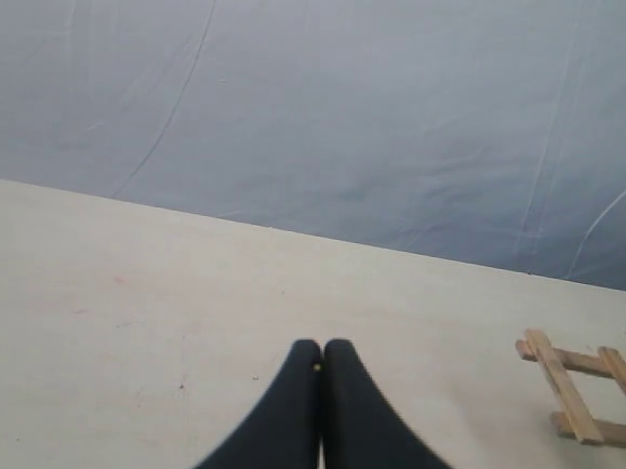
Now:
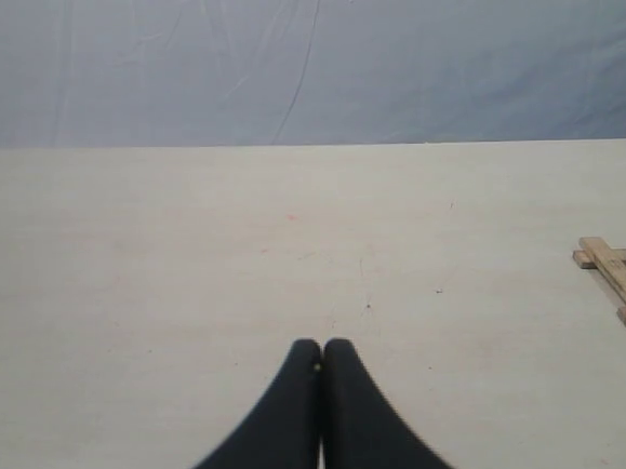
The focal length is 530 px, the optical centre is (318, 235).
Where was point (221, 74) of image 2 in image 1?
[71, 114]
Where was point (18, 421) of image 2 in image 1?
out of view
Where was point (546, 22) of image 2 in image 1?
[386, 145]
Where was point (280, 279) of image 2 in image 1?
[91, 346]
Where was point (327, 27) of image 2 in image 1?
[193, 99]
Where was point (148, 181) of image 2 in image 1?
out of view
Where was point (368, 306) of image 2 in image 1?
[182, 386]
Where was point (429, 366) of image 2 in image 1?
hidden
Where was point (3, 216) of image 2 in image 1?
out of view
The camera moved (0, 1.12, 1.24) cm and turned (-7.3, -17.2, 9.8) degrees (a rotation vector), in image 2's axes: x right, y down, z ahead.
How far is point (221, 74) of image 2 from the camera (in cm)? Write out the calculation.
Same point in image 1: (71, 114)
Lens distortion: small
With the camera's turn undone = (71, 114) rotated by (7.3, 17.2, -9.8) degrees = (219, 84)
Disparity in y = 84 − 74 = 10 px
Pixels from centre = 84 − 235 = -151 px
Depth = (focal length × move down − pixels from centre × move ahead) / disparity = (530 × 1.12 − (-151) × 1.24) / 10 = (593.6 − (-187.24)) / 10 = 780.84 / 10 = 78.1 cm
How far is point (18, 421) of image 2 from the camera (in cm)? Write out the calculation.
Same point in image 1: out of view, so can't triangulate
Depth by eye ≈ 32.9 cm
